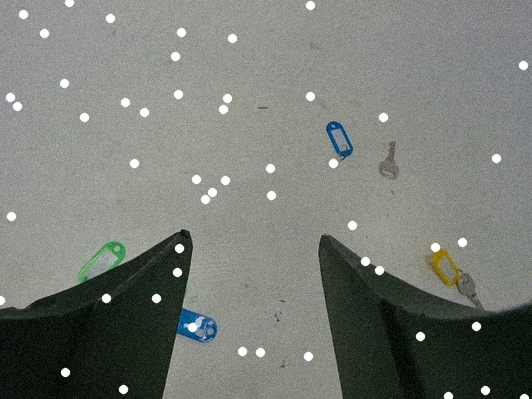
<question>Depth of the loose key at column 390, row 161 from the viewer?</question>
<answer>Roughly 402 mm from the viewpoint.</answer>
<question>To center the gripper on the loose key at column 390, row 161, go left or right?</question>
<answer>Right, judging by the image.</answer>
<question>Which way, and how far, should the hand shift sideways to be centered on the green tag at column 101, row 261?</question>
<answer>About 150 mm to the left, I think.</answer>
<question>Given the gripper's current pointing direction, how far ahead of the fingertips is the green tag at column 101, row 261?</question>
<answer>The green tag at column 101, row 261: 68 mm.</answer>
